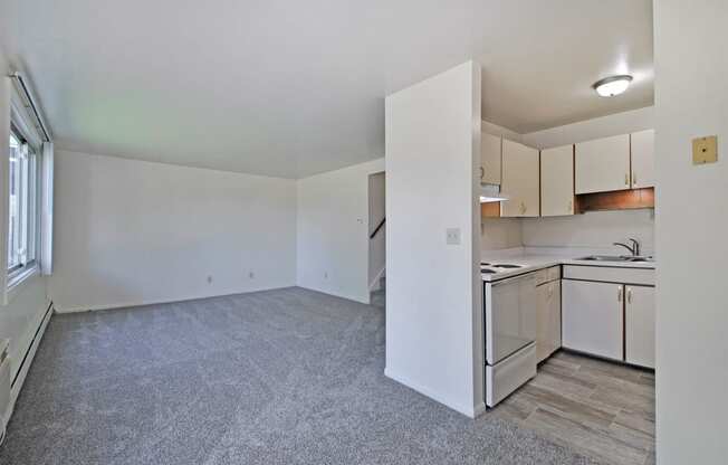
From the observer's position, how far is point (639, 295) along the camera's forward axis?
2.70 metres

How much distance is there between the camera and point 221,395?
2.33 m

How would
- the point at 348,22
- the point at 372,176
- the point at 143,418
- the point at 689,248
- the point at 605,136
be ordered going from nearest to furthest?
1. the point at 689,248
2. the point at 348,22
3. the point at 143,418
4. the point at 605,136
5. the point at 372,176

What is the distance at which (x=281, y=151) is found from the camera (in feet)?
14.9

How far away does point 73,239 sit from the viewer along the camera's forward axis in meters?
4.60

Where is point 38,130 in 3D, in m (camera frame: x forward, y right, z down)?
(3.34, -3.29, -1.03)

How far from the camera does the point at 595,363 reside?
2867 millimetres

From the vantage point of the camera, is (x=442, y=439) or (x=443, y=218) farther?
(x=443, y=218)

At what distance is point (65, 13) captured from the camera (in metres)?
1.67

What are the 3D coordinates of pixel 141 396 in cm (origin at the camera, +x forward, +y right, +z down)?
(230, -155, 114)

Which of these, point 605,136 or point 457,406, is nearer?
point 457,406

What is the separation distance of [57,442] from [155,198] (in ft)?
13.7

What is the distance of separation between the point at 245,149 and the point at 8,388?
3232mm

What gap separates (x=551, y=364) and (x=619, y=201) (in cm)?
174

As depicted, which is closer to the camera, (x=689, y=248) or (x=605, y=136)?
(x=689, y=248)

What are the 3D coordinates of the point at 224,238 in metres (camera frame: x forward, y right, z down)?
(5.96, -2.51, 0.11)

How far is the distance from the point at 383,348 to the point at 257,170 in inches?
159

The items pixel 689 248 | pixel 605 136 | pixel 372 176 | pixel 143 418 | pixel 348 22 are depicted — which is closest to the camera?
pixel 689 248

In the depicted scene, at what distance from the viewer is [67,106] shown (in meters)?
2.92

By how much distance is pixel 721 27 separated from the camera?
1103 mm

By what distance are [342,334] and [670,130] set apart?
3208 millimetres

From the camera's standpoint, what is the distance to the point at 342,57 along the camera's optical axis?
2090mm

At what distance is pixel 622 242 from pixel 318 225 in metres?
4.61
